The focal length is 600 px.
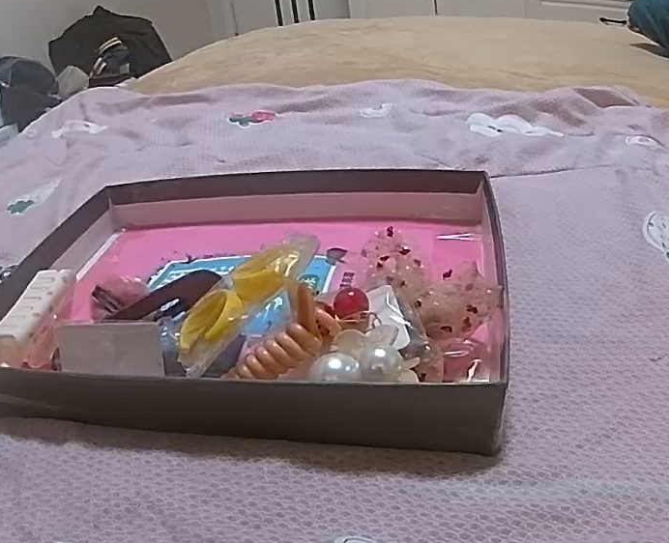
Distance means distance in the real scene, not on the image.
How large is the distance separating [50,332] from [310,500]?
0.18 meters

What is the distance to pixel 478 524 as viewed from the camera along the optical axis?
0.20m

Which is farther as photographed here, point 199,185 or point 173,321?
point 199,185

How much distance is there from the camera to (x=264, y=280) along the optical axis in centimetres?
26.6

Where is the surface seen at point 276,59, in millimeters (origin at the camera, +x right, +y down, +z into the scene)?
(-115, -435, 1151)

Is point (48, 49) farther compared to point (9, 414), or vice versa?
point (48, 49)

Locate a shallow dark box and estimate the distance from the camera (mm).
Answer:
(231, 422), 253 mm

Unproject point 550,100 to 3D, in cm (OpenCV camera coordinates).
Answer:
(23.2, -19.5, 60.3)

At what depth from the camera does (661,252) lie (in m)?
0.34

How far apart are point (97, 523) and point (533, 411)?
19.8 cm

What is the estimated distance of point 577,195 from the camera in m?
0.43

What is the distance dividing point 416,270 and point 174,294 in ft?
0.43

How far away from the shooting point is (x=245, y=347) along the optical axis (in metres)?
0.27

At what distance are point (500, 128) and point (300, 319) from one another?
15.34 inches

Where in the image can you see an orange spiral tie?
(284, 355)

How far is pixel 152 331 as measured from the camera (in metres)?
0.27

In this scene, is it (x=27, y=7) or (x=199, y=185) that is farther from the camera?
(x=27, y=7)

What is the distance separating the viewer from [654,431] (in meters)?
0.23

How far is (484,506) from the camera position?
0.21 metres
